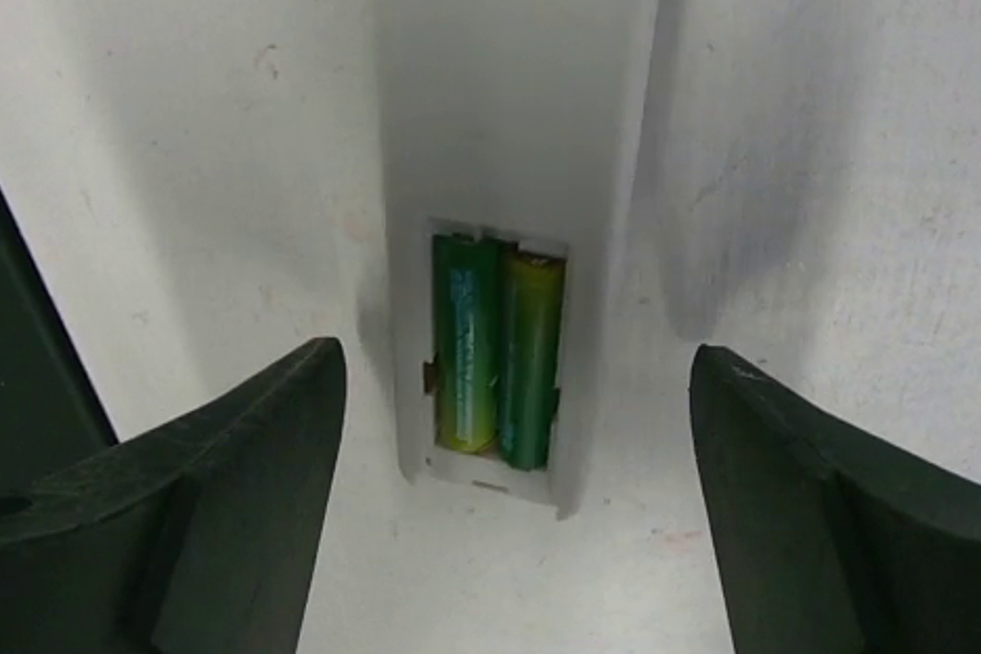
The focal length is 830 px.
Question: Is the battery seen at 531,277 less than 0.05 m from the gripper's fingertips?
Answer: yes

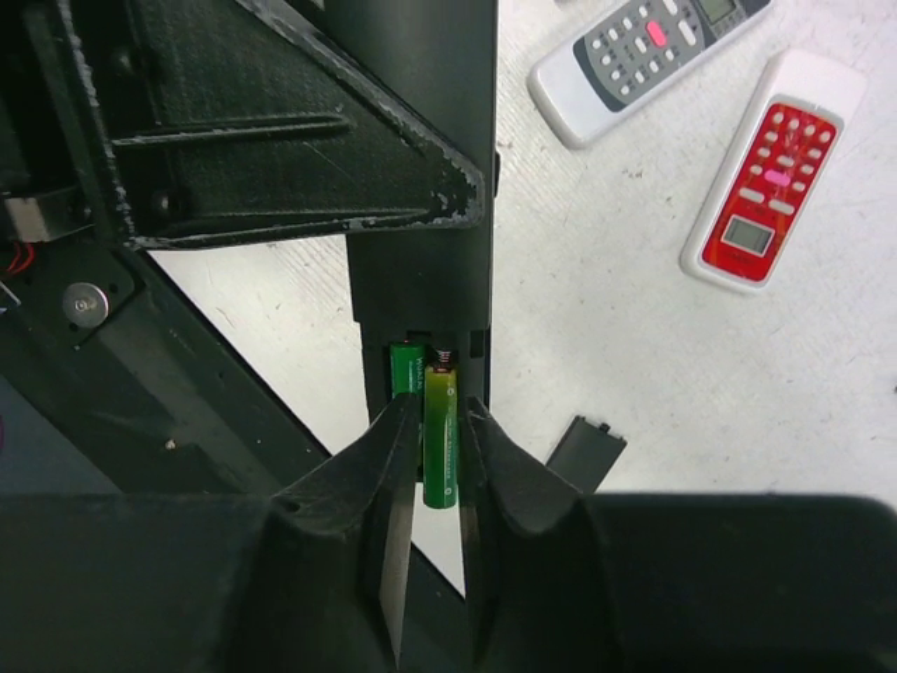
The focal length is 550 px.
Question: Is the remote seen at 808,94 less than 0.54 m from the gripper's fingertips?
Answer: yes

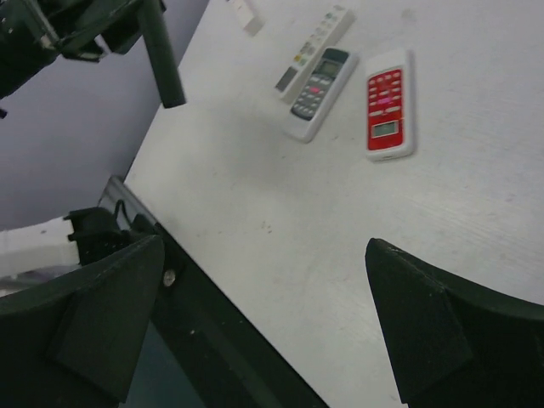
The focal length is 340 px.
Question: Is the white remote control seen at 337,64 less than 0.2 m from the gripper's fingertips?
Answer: no

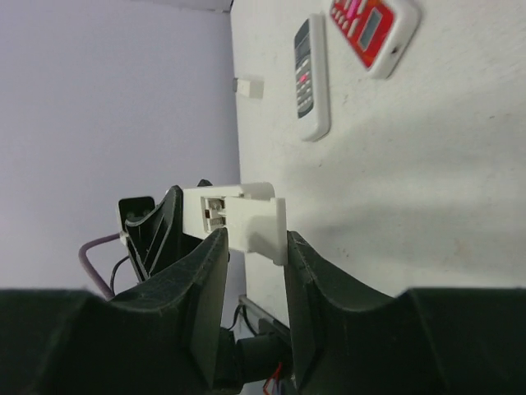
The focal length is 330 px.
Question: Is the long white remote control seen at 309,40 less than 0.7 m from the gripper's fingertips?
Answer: yes

